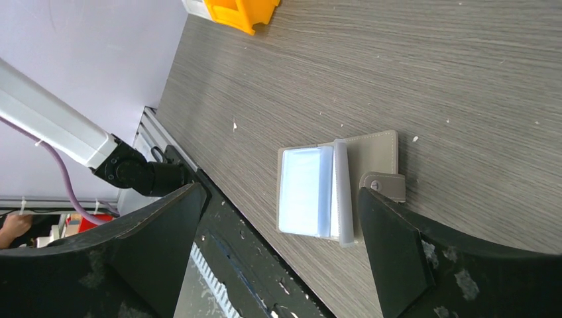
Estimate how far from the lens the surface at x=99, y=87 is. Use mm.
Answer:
651 millimeters
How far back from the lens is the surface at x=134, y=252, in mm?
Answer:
85 millimeters
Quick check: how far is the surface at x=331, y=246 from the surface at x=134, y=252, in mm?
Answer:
245 millimeters
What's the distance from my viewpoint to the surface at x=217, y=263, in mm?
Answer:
431 millimeters
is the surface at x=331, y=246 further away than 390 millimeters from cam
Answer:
No
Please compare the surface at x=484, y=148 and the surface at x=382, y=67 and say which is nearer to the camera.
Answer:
The surface at x=484, y=148
